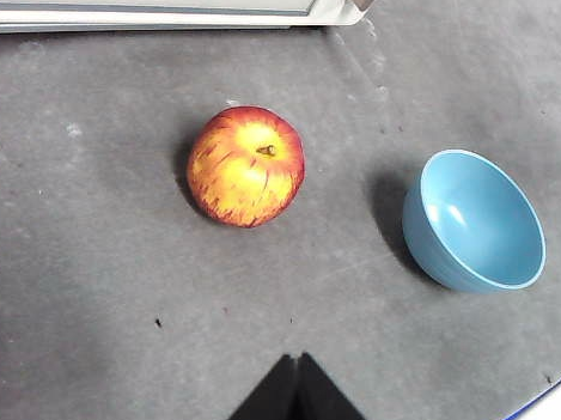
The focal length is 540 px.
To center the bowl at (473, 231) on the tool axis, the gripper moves 152 mm to the right and 90 mm down.
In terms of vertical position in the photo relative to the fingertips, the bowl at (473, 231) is further up.
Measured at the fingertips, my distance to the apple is 219 mm.
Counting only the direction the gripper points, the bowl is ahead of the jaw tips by 342 mm.
